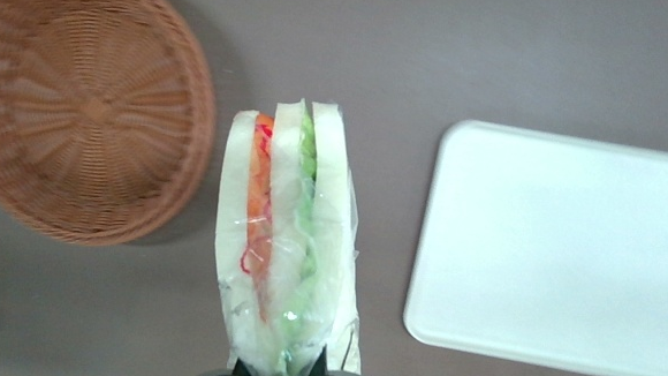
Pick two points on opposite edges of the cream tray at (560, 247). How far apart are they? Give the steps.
Actual size: about 26.9 cm
Opposite edges: (543, 364), (585, 140)
Apparent size = sqrt((585 - 543)^2 + (364 - 140)^2) = 228 px
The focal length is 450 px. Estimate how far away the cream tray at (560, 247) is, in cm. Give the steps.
Distance from the camera = focal length * actual size / apparent size = 450 * 26.9 / 228 = 53.1 cm
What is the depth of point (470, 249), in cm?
51.5
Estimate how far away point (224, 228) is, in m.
0.14
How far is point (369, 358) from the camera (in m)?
0.56
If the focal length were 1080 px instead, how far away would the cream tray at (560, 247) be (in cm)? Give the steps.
Distance from the camera = focal length * actual size / apparent size = 1080 * 26.9 / 228 = 127.4 cm
